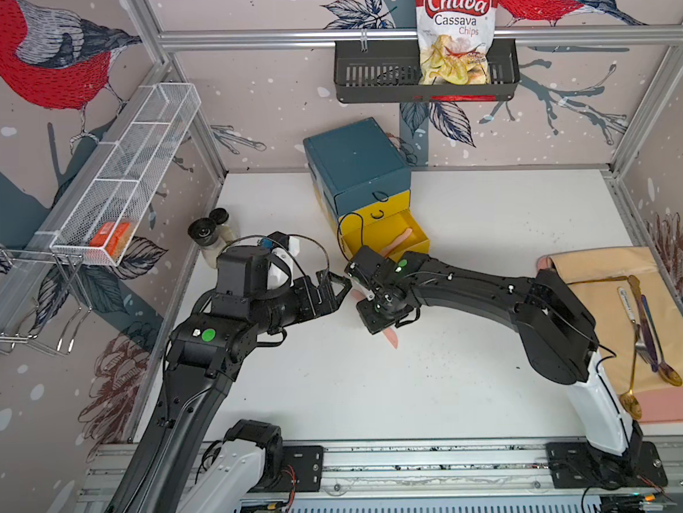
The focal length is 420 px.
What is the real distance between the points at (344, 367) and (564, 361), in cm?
49.5
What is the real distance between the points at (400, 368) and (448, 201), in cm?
47.2
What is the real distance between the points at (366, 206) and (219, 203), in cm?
48.3
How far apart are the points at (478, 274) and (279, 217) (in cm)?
67.1
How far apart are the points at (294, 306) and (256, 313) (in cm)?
6.7
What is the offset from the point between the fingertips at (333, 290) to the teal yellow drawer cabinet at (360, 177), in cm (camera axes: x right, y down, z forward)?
3.2, -21.0, 17.5
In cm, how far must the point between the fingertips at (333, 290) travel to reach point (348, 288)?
5.4
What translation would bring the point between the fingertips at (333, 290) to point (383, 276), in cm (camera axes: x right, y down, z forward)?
8.8, -2.8, -1.7
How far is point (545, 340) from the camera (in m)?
0.510
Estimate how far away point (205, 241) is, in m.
0.938
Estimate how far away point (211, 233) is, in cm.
94.8
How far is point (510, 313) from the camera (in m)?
0.534
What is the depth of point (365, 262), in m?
0.722
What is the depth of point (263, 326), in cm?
58.1
